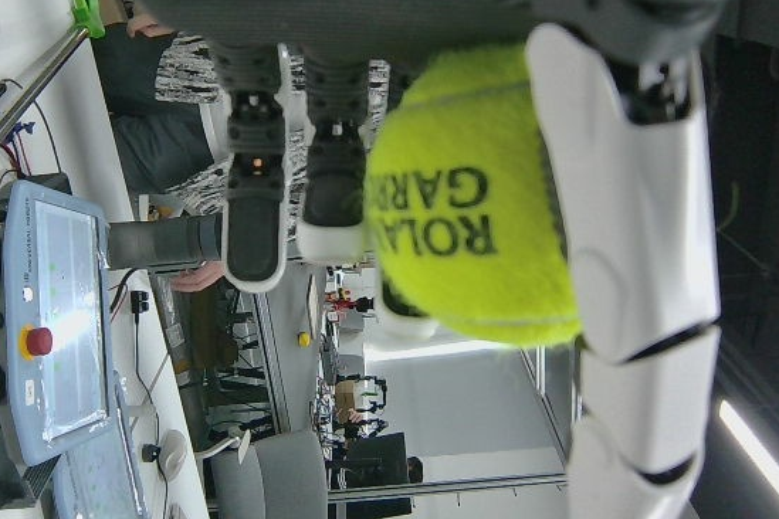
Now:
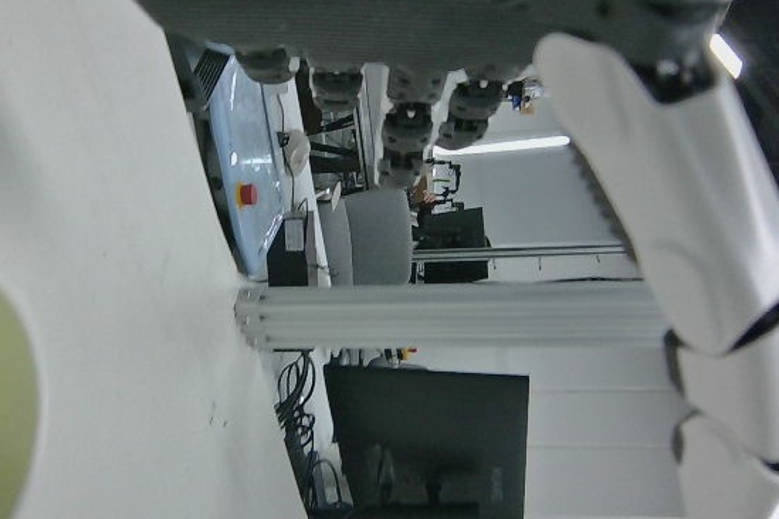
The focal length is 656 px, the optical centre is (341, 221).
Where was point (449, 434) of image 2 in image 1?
out of view
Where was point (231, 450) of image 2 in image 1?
out of view
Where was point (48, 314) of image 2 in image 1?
out of view
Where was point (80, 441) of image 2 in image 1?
out of view
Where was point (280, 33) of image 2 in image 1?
on the gripper
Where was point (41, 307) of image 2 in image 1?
out of view
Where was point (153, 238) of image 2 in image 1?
out of view
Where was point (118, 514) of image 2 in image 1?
out of view
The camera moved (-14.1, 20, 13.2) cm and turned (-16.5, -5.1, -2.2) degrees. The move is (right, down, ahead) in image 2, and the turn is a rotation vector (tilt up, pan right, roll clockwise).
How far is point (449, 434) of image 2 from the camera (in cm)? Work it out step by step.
Match in image 1: out of view, so can't triangulate
Estimated depth ≈ 100.3 cm
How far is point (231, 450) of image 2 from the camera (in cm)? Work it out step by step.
Match in image 1: out of view, so can't triangulate
Estimated depth ≈ 65.2 cm
